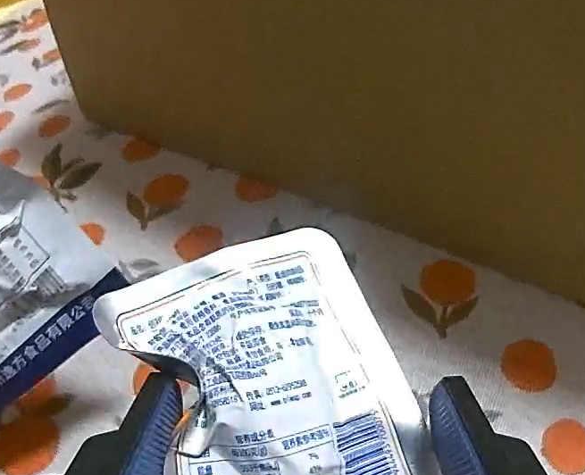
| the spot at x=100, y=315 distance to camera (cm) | 11.6 |
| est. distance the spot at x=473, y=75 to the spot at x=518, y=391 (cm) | 10.2 |
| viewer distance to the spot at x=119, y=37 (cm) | 22.1 |
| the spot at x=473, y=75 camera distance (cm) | 14.8 |
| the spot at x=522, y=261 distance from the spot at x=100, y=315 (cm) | 14.7 |
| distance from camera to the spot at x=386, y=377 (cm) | 11.9 |
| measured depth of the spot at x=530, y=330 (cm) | 18.2 |
